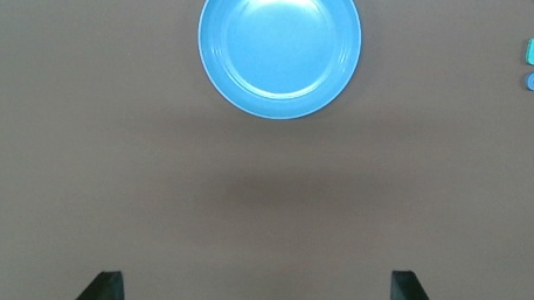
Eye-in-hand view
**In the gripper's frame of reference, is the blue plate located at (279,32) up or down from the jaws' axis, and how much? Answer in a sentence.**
In the tool frame, the up-or-down offset from the tool line to the blue plate is 0.124m up.

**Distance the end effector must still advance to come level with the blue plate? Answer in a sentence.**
Only counting the approach direction, the blue plate is forward of the fingertip plane by 0.411m.

